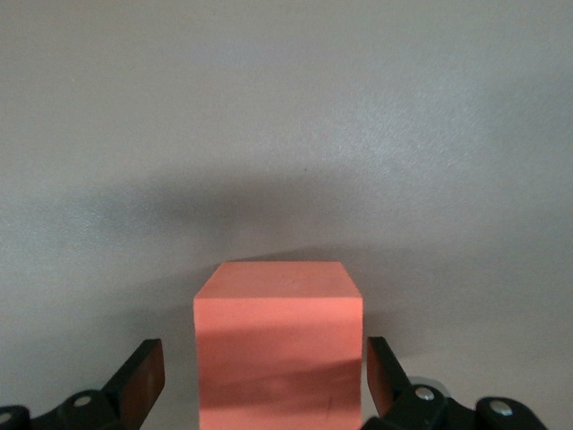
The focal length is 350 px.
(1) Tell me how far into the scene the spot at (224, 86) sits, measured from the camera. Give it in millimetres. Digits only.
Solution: 175
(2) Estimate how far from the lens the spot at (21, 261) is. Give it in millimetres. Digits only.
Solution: 190
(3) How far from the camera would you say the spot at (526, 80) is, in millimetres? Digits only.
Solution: 169
